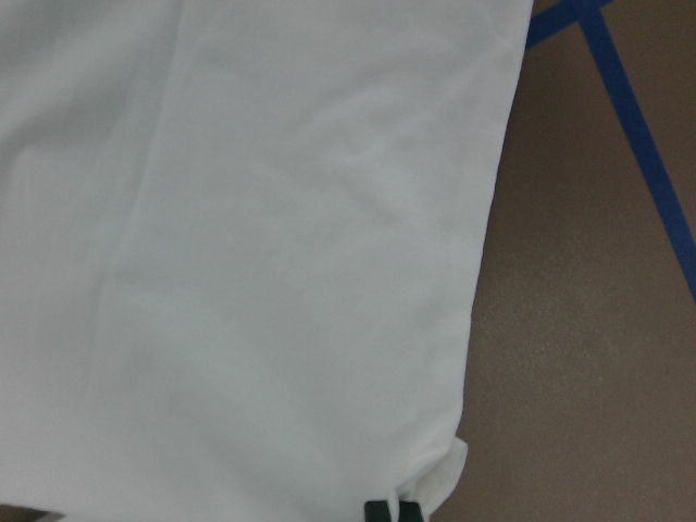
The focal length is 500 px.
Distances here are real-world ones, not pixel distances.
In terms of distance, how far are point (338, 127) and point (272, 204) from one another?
41 millimetres

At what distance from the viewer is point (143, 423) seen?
0.212m

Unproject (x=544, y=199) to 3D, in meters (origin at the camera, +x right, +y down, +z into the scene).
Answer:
(0.083, -0.026, 0.215)

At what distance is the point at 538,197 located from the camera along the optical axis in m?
0.215

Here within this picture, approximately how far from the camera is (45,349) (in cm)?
20.9

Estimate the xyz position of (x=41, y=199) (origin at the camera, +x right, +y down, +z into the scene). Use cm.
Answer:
(-12.2, -2.4, 19.9)

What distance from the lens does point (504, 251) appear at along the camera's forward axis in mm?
218

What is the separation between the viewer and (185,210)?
205 millimetres

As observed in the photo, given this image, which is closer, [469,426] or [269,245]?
[269,245]

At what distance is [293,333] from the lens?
20.5cm

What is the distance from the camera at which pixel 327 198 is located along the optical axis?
0.665ft

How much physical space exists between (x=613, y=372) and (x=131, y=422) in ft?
0.706

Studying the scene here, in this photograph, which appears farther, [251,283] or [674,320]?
[674,320]

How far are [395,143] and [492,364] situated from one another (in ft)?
0.352

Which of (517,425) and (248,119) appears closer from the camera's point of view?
(248,119)

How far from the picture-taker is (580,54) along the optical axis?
0.206 m

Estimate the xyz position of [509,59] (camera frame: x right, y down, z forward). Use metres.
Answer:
(0.064, -0.080, 0.201)

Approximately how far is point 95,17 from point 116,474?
18.4 cm

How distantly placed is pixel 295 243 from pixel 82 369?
0.105m

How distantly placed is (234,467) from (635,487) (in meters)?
0.190

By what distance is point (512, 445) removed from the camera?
23.3 centimetres
